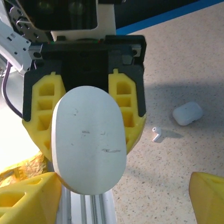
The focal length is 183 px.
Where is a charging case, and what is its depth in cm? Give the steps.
Location: (89, 140)
Edges: (84, 85), (91, 194)
Span in pixels = √((91 − 84)² + (194 − 85)²) = 109 px
True span ≈ 5.1 cm
Distance = focal length × true span ÷ span in pixels = 183 × 5.1 ÷ 109 = 8.6 cm
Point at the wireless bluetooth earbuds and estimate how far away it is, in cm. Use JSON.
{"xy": [156, 130], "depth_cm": 39.4}
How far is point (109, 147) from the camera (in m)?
0.083
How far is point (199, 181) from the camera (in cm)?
8.2
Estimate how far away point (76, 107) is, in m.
0.086
